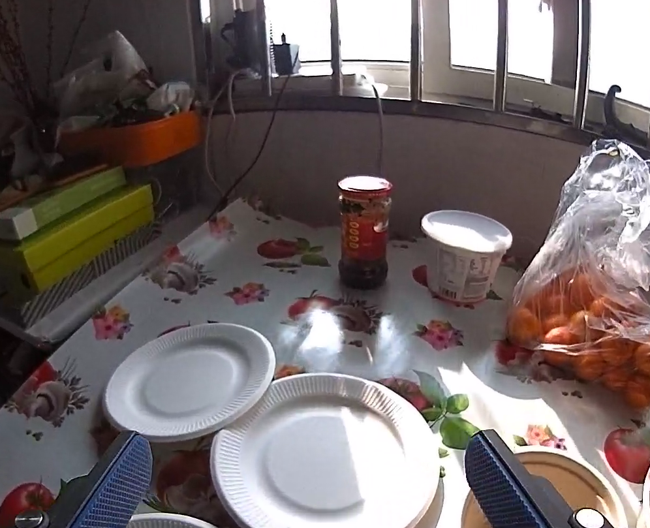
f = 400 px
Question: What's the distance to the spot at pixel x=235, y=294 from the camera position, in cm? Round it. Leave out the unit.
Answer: 52

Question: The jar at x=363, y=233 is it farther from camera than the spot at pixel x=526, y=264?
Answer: no

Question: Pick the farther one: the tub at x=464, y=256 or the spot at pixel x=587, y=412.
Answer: tub at x=464, y=256

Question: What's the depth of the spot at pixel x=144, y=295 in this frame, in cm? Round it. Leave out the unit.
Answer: 50

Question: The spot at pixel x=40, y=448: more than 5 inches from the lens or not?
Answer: yes

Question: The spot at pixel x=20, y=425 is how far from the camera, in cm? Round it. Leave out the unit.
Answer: 31

